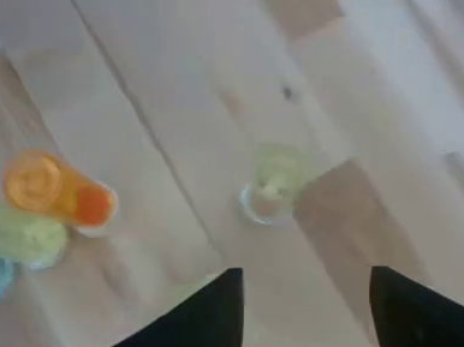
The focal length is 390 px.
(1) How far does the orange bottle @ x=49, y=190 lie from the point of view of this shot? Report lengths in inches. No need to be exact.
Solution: 5
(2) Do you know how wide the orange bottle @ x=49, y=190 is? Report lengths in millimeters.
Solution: 21
